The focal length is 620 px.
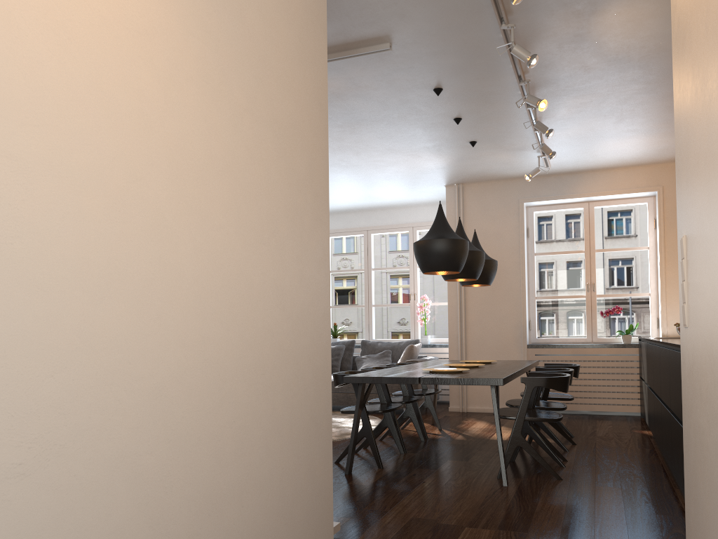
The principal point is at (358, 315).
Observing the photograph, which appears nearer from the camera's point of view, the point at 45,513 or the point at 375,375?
the point at 45,513

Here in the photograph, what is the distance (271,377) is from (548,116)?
13.4 feet

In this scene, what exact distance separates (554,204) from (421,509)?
5108 millimetres

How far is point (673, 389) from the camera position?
3717 millimetres

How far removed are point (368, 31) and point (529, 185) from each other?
4092 millimetres

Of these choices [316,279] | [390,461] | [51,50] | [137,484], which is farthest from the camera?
[390,461]

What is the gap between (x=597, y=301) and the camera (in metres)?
54.4

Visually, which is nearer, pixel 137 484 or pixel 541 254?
pixel 137 484

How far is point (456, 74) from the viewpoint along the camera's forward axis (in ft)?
14.3

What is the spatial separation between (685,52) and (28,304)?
195cm

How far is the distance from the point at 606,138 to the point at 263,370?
4985 millimetres

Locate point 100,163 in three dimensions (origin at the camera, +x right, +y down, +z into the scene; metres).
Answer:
(-0.60, -0.36, 1.45)

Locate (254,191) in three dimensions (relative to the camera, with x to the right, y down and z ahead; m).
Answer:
(-0.35, -0.42, 2.10)

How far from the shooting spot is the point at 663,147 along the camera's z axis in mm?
6217

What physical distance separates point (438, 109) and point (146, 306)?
158 inches

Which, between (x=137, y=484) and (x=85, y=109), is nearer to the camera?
(x=85, y=109)

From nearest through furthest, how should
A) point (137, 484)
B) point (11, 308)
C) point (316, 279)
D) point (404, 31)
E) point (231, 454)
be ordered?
point (11, 308)
point (137, 484)
point (231, 454)
point (316, 279)
point (404, 31)

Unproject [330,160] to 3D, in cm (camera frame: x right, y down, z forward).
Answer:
(-30, -163, 650)

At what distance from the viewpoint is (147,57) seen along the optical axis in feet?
5.28

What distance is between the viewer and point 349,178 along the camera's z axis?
23.9ft

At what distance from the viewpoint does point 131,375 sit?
1528 millimetres

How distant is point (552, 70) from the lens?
4.33 m

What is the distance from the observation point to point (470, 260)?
16.6ft
